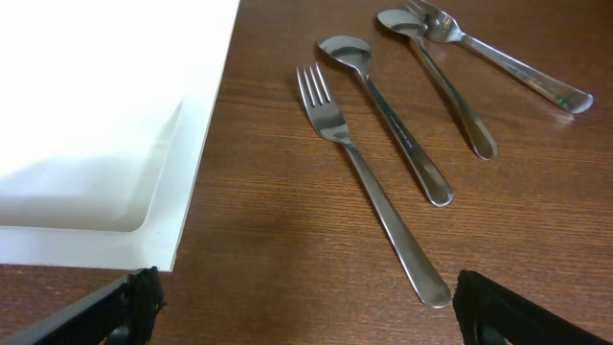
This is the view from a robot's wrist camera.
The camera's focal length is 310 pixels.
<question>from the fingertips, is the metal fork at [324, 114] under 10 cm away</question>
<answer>no</answer>
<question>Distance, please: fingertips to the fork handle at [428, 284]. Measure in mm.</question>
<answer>approx 124 mm</answer>
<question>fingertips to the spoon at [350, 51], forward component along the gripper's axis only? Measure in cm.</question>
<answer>About 23.8 cm, forward only.</answer>
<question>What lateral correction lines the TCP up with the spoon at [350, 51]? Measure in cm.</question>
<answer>Looks like 4.2 cm right.</answer>
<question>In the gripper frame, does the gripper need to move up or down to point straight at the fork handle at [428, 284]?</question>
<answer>Move down.</answer>
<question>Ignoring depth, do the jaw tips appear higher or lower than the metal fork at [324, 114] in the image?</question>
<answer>In the image, the jaw tips appear lower than the metal fork at [324, 114].</answer>
